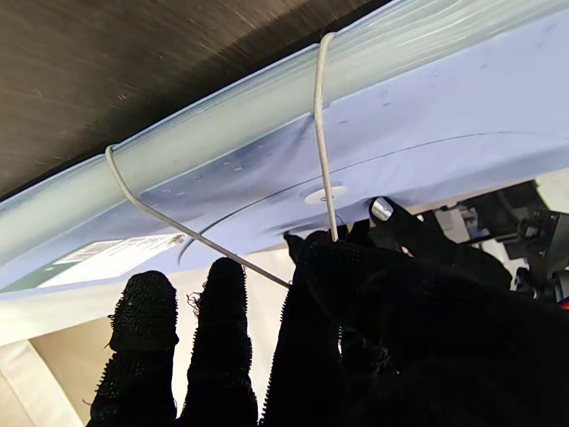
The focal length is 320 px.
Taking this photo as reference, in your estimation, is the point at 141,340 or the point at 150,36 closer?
the point at 150,36

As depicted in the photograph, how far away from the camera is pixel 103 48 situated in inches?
2.88

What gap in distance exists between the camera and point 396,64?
0.270 feet

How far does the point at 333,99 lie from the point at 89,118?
7.2 cm

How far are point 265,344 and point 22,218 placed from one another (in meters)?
0.560

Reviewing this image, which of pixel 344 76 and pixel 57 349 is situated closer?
pixel 344 76

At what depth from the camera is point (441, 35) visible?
0.257 ft

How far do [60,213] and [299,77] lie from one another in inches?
3.87

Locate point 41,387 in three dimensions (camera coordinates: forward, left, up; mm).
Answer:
(342, 261, -187)

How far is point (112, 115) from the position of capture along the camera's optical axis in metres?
0.098

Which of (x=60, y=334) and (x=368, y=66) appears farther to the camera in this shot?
(x=60, y=334)

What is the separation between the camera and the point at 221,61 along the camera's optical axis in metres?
0.088

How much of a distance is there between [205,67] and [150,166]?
0.112 ft

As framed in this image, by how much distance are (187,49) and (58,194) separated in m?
0.075

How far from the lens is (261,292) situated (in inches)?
26.53

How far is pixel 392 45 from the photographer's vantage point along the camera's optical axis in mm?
80

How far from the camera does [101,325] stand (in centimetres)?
41.1

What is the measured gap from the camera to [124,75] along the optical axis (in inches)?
3.27

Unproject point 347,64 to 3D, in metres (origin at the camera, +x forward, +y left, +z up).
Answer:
(0.083, -0.016, 0.038)

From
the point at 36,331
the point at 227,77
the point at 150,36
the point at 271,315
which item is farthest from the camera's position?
the point at 271,315

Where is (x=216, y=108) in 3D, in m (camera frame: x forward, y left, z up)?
(0.089, 0.019, 0.029)

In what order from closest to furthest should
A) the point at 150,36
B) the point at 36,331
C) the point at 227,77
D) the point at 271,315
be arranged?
1. the point at 150,36
2. the point at 227,77
3. the point at 36,331
4. the point at 271,315

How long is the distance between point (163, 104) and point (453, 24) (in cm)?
8.2
